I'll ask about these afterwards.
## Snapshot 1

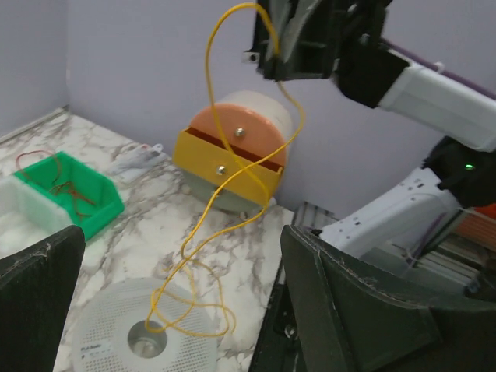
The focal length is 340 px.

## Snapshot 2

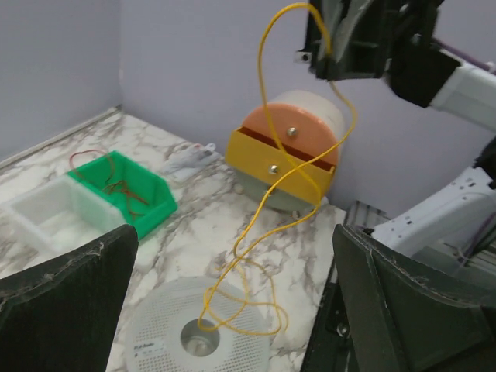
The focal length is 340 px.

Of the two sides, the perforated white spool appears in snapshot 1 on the left.
